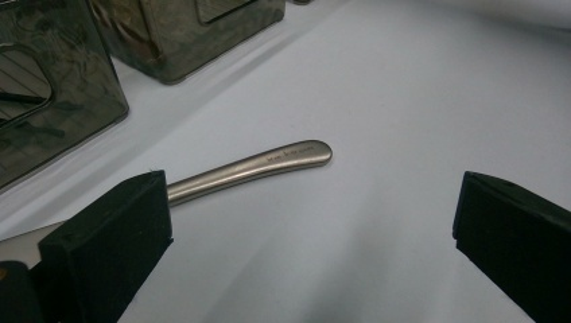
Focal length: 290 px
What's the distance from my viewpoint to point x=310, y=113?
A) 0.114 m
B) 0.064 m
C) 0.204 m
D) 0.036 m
C
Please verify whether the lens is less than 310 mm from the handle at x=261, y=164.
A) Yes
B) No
A
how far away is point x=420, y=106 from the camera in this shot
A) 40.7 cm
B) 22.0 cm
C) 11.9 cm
B
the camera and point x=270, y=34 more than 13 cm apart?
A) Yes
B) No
A
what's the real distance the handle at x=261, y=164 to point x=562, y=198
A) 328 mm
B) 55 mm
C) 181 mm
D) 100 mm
C
